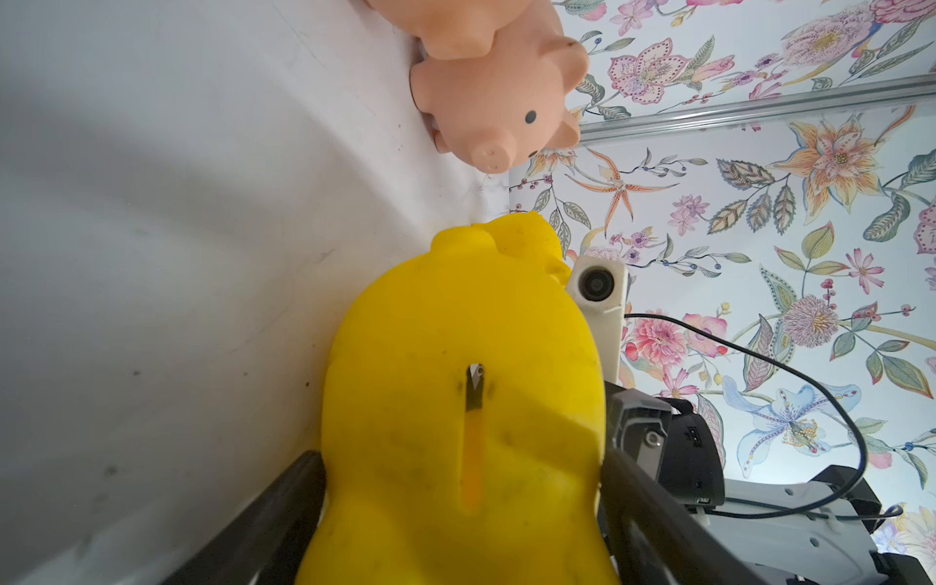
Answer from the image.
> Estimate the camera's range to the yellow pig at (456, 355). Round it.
3 in
